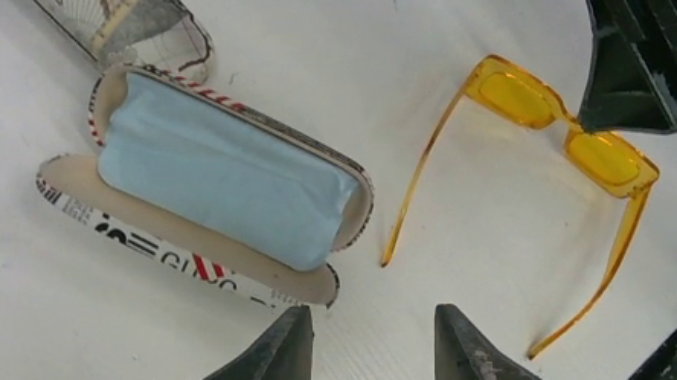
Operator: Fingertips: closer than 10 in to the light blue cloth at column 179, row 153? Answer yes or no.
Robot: Yes.
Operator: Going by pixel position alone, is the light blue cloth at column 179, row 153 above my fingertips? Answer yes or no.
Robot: Yes.
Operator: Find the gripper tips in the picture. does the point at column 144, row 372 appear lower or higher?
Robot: Lower.
